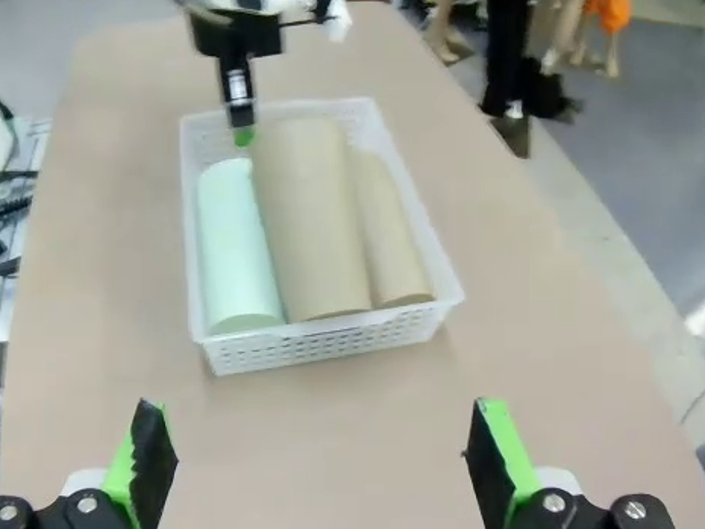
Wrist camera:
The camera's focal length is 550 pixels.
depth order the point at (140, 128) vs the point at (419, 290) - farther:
The point at (140, 128)
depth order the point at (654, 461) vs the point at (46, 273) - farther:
The point at (46, 273)
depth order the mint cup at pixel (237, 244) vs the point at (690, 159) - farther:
The point at (690, 159)
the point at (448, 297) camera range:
45.0 cm
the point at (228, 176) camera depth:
47.6 cm
